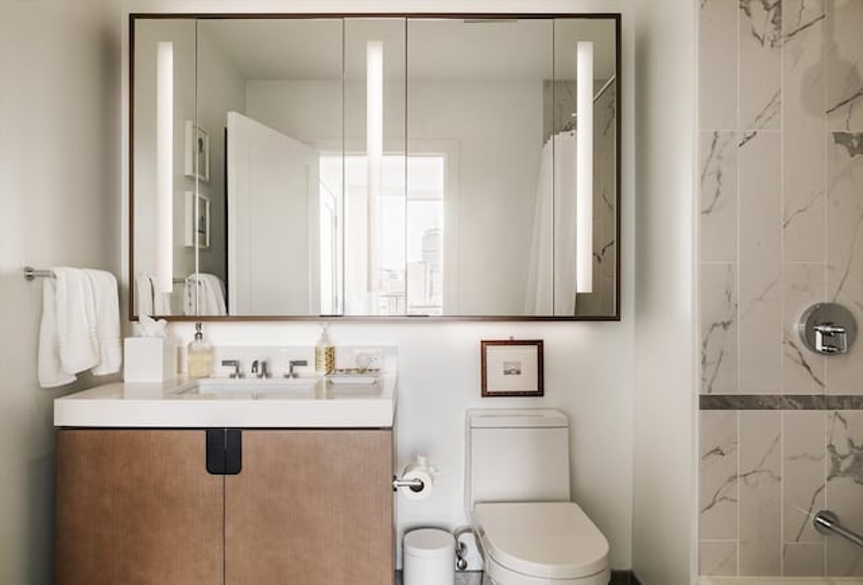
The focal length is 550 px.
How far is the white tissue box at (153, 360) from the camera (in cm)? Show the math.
Edges: (122, 360), (177, 360)
Physical span ≈ 17.6 cm
Span in the image = 177 - 122 = 55 px
Distance = focal length * physical span / span in the image = 550 * 17.6 / 55 = 176.0 cm
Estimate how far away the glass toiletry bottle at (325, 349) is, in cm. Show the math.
Edges: (325, 324), (325, 376)
Physical span ≈ 18.3 cm
Span in the image = 376 - 324 = 52 px
Distance = focal length * physical span / span in the image = 550 * 18.3 / 52 = 193.6 cm
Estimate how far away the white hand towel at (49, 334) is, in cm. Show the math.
Edges: (44, 278), (68, 384)
Physical span ≈ 31.0 cm
Span in the image = sqrt((68 - 44)^2 + (384 - 278)^2) = 109 px
Distance = focal length * physical span / span in the image = 550 * 31.0 / 109 = 156.4 cm
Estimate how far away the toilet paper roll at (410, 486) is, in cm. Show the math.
Edges: (398, 483), (433, 483)
Physical span ≈ 10.8 cm
Span in the image = 433 - 398 = 35 px
Distance = focal length * physical span / span in the image = 550 * 10.8 / 35 = 169.7 cm
